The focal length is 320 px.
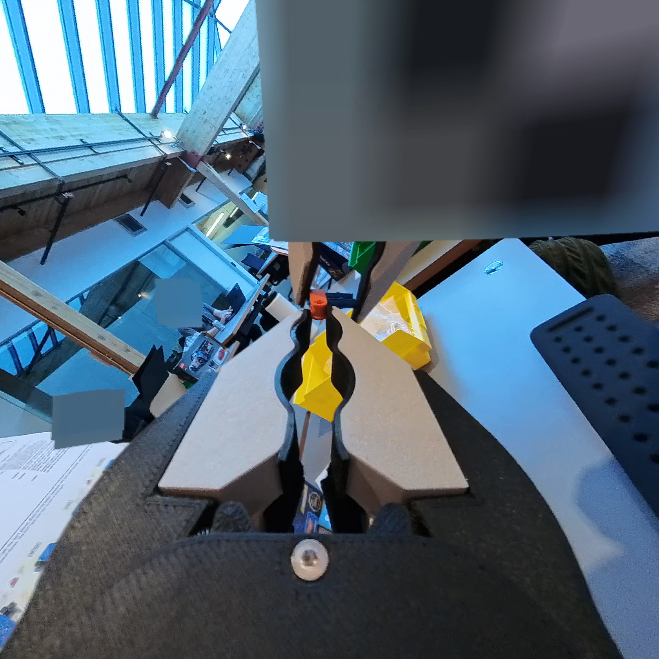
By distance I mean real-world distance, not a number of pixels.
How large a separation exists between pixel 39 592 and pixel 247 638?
0.117 ft

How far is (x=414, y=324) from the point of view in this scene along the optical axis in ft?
2.011

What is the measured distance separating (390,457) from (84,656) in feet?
0.186

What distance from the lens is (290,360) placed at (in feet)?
0.330

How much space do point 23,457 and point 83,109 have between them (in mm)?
6437

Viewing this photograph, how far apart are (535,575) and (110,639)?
0.064 meters

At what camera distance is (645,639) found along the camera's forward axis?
0.222m

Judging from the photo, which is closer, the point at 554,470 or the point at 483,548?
the point at 483,548

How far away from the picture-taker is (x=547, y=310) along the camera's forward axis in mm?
473

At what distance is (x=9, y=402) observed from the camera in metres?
3.654

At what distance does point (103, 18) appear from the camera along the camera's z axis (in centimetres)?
474.9

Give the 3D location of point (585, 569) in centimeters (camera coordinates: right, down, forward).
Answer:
(21.4, 20.2, 26.5)

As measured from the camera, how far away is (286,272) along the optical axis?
4.886 metres

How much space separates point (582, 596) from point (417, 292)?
2.787 ft

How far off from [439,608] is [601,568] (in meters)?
0.337

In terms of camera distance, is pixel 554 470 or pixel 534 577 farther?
pixel 554 470

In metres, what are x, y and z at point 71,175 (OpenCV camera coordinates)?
(-3.125, -1.849, 3.782)

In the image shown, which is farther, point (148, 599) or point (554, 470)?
point (554, 470)

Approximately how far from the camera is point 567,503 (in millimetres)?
305

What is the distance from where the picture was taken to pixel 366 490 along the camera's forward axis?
2.70 inches

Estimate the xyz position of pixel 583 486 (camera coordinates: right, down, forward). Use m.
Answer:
(0.242, 0.151, 0.304)
